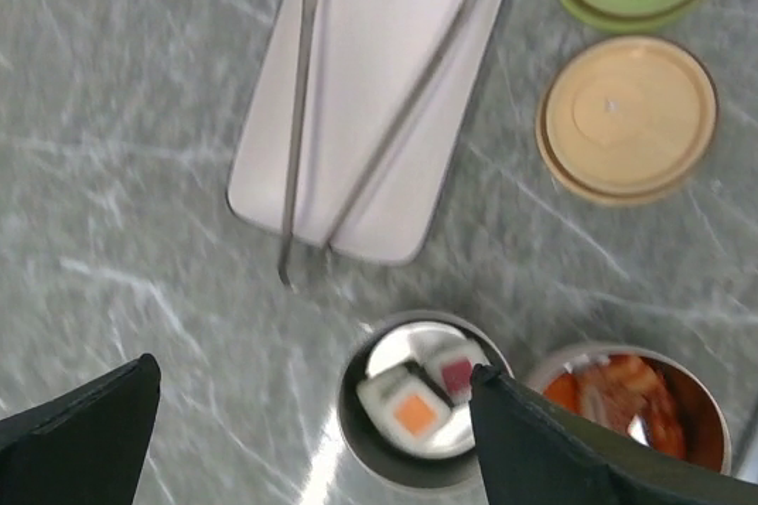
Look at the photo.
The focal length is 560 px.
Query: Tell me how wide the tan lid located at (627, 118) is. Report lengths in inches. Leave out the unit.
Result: 4.2
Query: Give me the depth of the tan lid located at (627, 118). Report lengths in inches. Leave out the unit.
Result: 14.6
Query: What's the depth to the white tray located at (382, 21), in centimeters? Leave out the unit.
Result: 40.7
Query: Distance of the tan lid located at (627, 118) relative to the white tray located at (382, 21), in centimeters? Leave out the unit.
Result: 18.6
